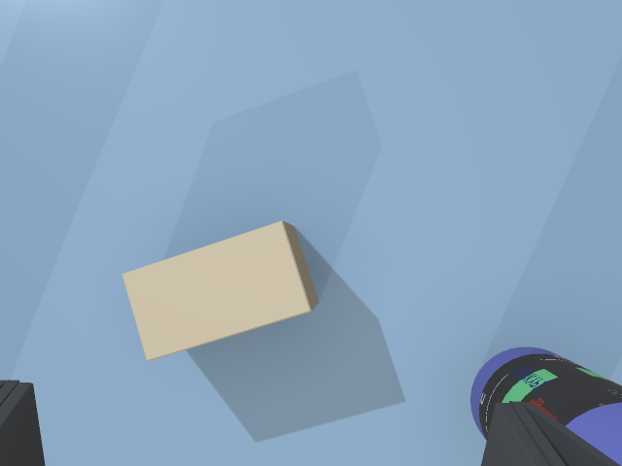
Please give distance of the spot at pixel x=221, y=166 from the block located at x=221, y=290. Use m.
Around 0.066 metres, point to point.

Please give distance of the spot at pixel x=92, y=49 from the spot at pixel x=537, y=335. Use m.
Around 0.232 metres, point to point.

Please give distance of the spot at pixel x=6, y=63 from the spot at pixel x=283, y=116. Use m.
Around 0.138 metres, point to point.

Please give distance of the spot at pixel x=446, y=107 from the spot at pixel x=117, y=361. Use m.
Around 0.182 metres, point to point.

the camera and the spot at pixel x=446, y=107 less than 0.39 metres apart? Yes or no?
yes

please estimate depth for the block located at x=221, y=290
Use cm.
It's about 18.4 centimetres away.

